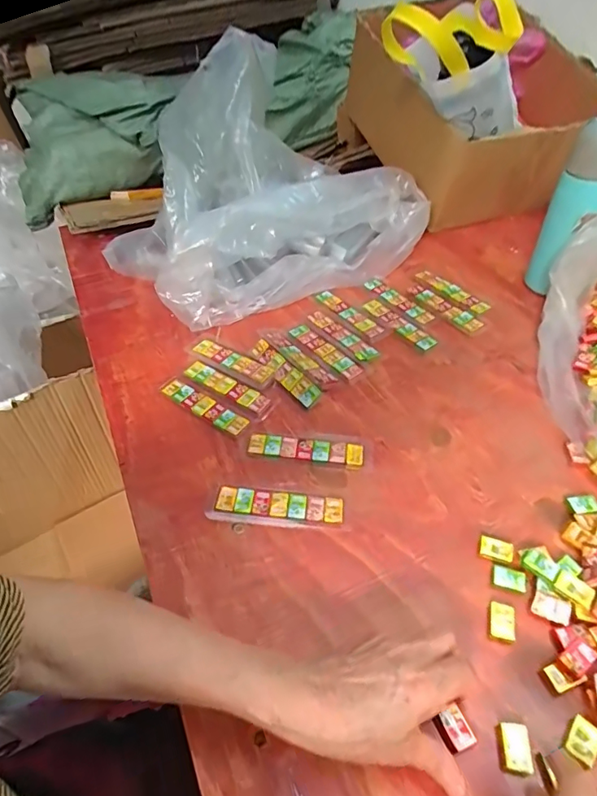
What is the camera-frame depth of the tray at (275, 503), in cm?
45.2
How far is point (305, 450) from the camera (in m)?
0.492
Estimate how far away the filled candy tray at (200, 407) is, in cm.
54.8
